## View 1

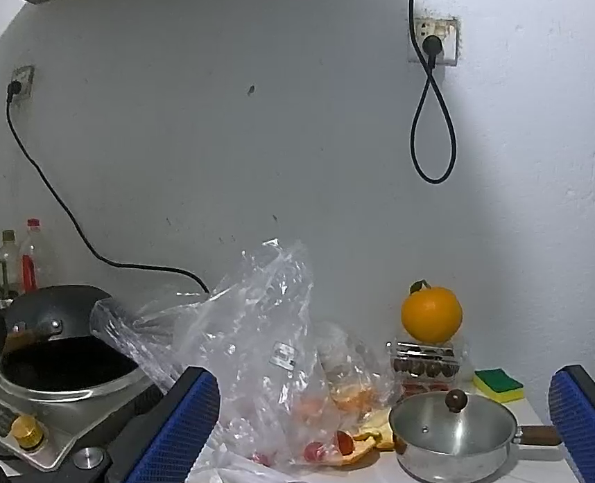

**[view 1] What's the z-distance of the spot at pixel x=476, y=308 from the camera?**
approx. 0.723 m

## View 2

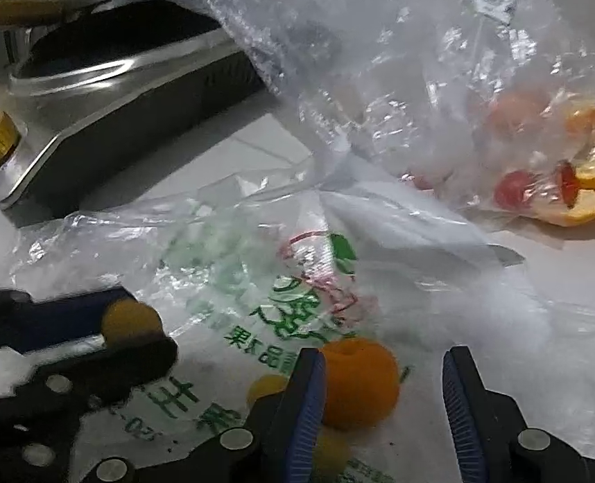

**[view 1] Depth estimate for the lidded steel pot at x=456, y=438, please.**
approx. 0.510 m

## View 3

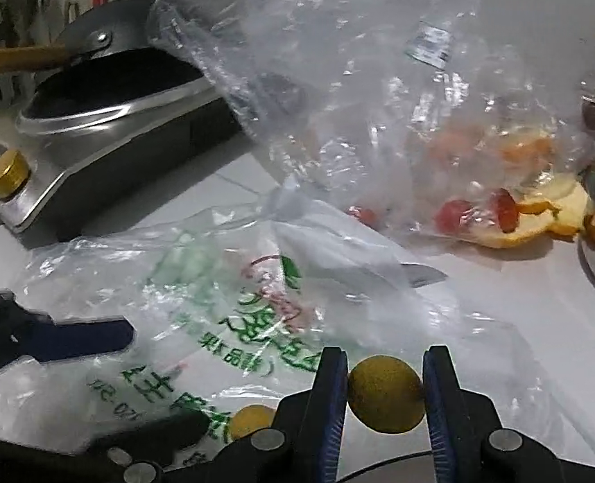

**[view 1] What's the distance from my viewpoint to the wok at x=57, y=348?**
approx. 0.581 m

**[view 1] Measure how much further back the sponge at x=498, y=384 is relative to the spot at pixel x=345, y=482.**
approx. 0.194 m

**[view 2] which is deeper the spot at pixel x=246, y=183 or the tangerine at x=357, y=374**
the spot at pixel x=246, y=183

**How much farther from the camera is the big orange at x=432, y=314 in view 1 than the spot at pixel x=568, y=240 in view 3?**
0.299 m

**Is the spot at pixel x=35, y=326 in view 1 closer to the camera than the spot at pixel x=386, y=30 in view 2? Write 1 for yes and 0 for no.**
0

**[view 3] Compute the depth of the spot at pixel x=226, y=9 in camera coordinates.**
approx. 0.459 m

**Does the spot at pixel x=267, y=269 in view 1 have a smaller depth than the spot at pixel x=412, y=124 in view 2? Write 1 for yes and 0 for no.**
0

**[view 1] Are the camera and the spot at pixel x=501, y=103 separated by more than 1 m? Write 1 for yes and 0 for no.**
0

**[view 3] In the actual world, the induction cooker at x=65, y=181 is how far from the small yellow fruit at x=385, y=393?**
approx. 0.287 m

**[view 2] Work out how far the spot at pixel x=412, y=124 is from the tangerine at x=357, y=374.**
approx. 0.157 m

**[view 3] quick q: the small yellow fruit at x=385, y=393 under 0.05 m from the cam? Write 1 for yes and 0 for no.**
0

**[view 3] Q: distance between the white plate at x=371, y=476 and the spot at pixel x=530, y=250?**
approx. 0.240 m

